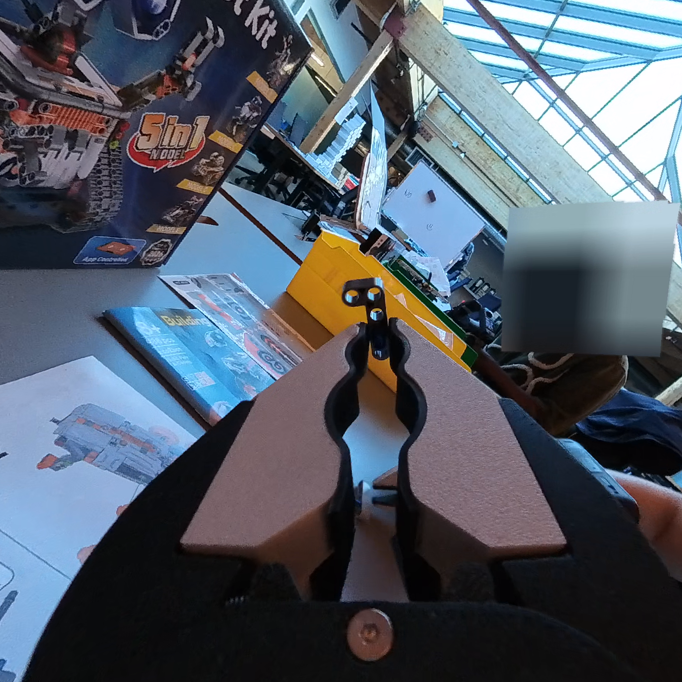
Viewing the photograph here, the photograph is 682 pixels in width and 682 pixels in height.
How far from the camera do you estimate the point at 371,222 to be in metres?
1.45

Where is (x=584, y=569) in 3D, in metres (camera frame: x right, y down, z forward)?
(0.038, 0.035, 0.055)

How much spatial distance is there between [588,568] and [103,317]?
11.75 inches

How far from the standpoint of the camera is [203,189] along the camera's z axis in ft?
1.12

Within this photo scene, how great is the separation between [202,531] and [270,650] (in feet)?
0.08

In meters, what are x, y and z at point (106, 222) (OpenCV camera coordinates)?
(-0.152, -0.078, 0.285)

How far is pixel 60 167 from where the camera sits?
22.8 centimetres

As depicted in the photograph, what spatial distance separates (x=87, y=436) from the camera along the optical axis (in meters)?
0.20

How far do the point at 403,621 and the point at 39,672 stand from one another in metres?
0.05

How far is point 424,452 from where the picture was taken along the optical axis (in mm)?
79

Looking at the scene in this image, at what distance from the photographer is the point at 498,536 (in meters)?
0.06

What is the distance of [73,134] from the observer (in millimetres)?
220

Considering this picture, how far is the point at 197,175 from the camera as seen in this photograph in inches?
12.58

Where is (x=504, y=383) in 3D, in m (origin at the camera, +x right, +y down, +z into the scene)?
(0.447, 0.115, 1.011)

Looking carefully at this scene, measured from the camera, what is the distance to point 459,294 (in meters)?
4.78
